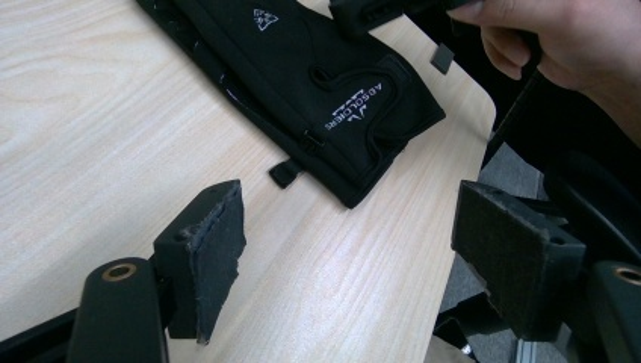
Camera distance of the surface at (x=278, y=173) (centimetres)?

approximately 19.0cm

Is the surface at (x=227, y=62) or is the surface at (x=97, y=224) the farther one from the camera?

the surface at (x=227, y=62)

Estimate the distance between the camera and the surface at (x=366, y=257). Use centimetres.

approximately 19.6cm

